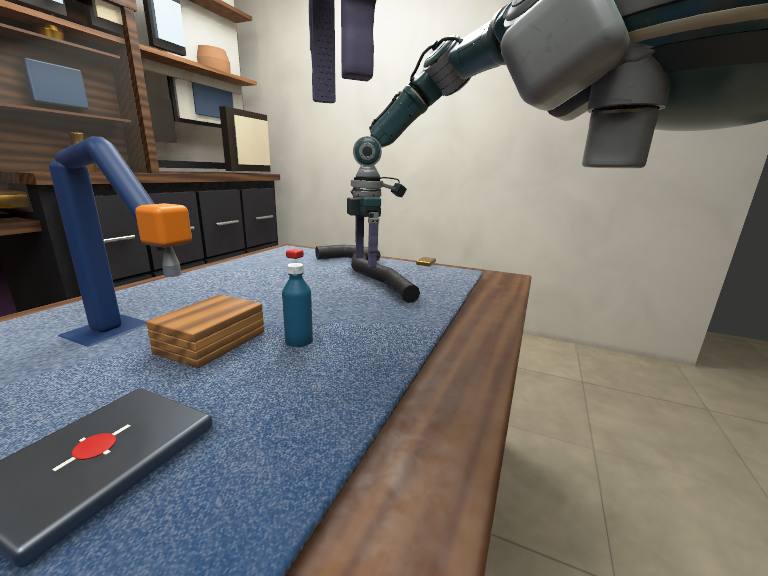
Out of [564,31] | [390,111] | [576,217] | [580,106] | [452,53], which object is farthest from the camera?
[576,217]

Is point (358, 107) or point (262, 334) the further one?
point (358, 107)

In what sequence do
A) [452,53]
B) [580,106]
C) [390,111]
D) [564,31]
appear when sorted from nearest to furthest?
[564,31] → [580,106] → [452,53] → [390,111]

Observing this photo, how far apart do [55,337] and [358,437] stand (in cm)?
72.7

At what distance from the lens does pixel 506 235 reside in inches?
101.73

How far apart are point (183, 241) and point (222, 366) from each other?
0.254m

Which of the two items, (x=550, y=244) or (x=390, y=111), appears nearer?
(x=390, y=111)

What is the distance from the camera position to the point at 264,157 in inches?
111.87

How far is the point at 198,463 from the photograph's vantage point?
0.455m

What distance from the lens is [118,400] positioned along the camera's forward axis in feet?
1.747

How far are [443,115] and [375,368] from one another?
234.7 centimetres

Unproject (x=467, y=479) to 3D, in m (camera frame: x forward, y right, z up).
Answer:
(0.465, 0.109, -0.250)

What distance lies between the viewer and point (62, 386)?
60.1 cm

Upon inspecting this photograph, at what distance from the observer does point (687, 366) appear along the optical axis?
233.0 cm

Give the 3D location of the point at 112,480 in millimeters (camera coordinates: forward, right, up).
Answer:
(399, -304, -216)

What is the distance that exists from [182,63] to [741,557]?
3596 mm

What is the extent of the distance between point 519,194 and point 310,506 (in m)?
2.480

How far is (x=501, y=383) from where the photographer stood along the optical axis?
2.230 ft

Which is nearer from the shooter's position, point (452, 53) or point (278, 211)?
point (452, 53)

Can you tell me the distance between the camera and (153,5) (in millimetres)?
2078

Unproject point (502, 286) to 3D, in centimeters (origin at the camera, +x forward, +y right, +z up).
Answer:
(126.6, 42.1, 0.5)

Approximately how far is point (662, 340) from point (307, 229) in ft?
9.353

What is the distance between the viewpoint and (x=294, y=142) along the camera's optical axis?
307.2cm
